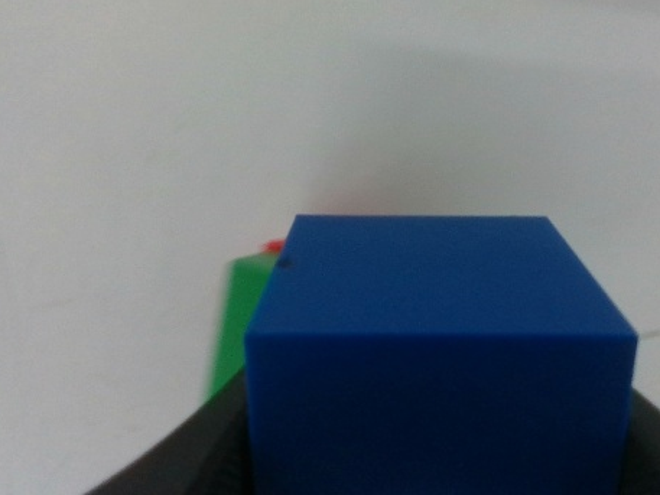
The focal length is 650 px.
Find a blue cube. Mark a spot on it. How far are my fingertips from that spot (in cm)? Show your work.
Where the fingertips would meet: pixel (419, 414), depth ≈ 11.9 cm
Blue cube: pixel (441, 354), depth ≈ 8.9 cm
Forward = object depth - fingertip depth = 8.9 - 11.9 = -3.0 cm
Right of the fingertips ≈ 0.1 cm
Down from the fingertips ≈ -1.6 cm
Total distance = √(forward² + right² + down²) = √((-3.0)² + 0.1² + (-1.6)²) = 3.4 cm
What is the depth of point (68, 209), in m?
0.29
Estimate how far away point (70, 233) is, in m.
0.29
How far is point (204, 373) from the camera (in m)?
0.29
